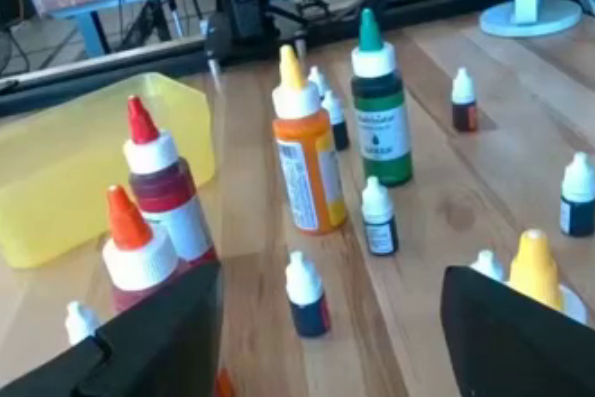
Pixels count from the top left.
> Which side edge, right or left, could the orange cap @ <132, 233> reach only after the longer sideways trip?
Right.
> For the taller red bottle @ <164, 193> to be kept by the crop, which half of the frame should be trimmed off, left or right?
Right.
> In the picture, if the orange cap @ <132, 233> slid a little to the left, would the sideways gap between the orange cap @ <132, 233> and the orange bottle @ <305, 136> widen?
Yes.
> In a left-right mirrored copy of this photo, which side shows the taller red bottle @ <164, 193>, left or right?
Right.
> If you moved straight from the lens to each object at the same pace, which trip, to the orange bottle @ <305, 136> or the orange cap @ <132, 233>, would be quicker?
The orange cap.
